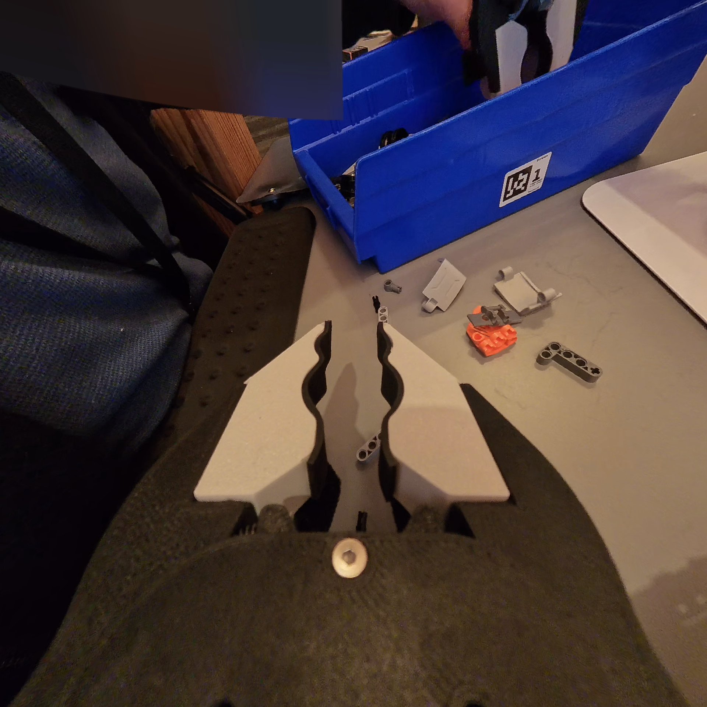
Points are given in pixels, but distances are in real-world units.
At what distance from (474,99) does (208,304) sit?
0.396 m

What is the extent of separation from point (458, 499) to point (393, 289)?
207 mm

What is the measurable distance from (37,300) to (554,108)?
325 millimetres

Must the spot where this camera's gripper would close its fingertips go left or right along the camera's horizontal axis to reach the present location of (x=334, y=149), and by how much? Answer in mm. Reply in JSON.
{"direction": "left", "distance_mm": 23}

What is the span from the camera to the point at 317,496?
0.174 metres

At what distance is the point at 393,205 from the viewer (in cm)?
21.3

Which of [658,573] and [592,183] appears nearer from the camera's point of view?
[658,573]

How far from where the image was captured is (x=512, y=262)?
0.241m

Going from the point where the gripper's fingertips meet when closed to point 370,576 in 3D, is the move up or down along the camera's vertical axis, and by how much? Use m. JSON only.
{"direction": "down", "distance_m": 0.051}

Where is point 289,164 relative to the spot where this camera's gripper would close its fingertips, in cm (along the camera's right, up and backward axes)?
(-8.9, 24.9, -26.0)

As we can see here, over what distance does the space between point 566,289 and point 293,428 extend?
0.228m

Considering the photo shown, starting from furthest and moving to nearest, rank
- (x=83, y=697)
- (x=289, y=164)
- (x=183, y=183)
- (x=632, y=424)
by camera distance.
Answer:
(x=289, y=164), (x=183, y=183), (x=632, y=424), (x=83, y=697)

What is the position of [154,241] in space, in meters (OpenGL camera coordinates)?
(-0.143, 0.080, -0.212)

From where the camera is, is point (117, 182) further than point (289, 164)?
No

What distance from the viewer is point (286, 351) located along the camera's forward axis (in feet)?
0.357

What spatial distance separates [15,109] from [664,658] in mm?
380

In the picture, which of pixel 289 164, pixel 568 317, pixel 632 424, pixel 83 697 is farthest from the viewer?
pixel 289 164

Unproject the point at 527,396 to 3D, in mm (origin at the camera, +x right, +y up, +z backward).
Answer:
(106, -26, -181)

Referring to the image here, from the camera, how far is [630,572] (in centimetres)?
12.9

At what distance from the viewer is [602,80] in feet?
0.645

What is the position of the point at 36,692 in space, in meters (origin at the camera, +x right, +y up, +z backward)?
(-0.042, -0.045, -0.039)

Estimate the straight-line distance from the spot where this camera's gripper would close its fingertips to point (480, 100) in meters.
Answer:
0.395

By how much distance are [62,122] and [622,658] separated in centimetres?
32.2

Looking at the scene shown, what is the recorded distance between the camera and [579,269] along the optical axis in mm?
221

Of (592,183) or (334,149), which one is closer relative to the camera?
(592,183)

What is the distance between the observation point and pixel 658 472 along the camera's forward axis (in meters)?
0.145

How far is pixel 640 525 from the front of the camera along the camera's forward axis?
0.136m
